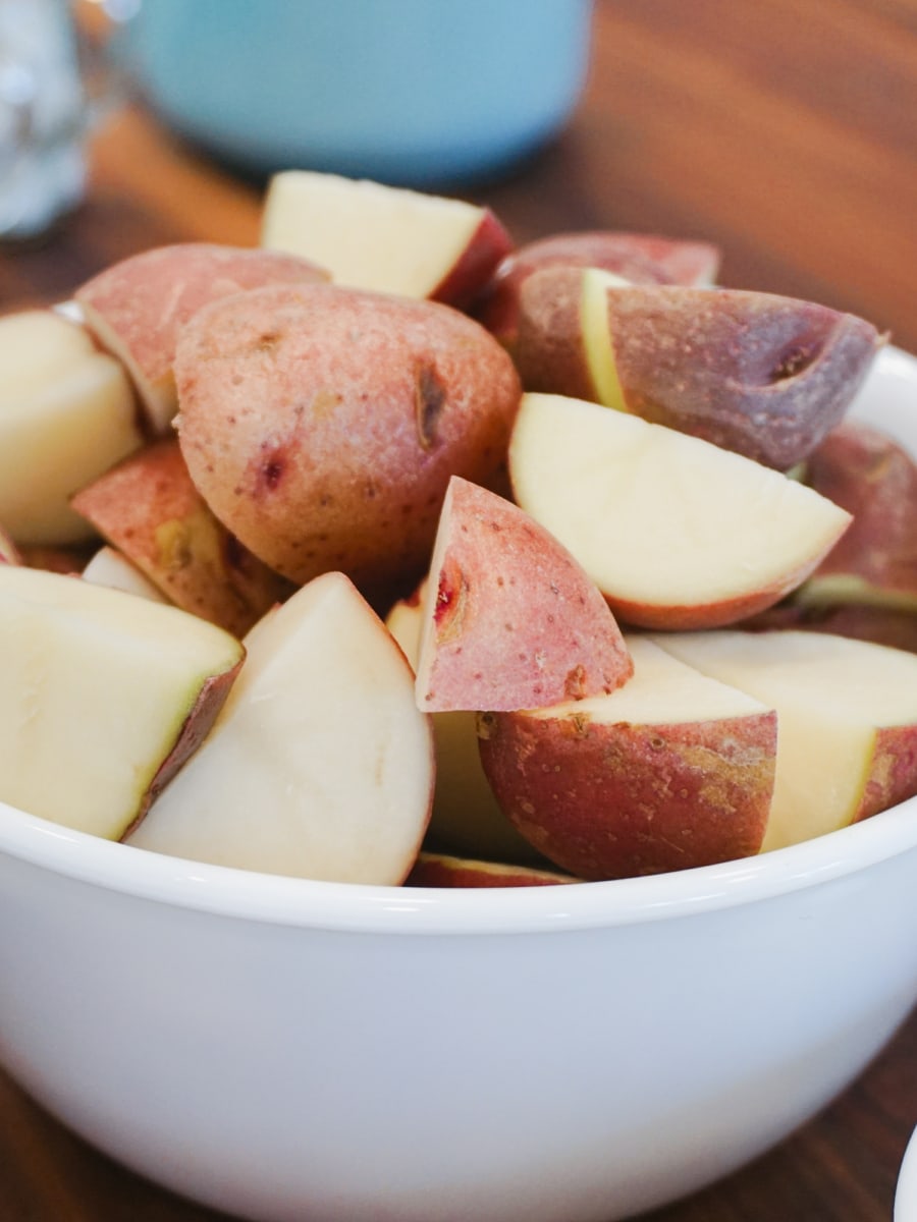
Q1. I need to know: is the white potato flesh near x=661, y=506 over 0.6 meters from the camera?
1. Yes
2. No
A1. 2.

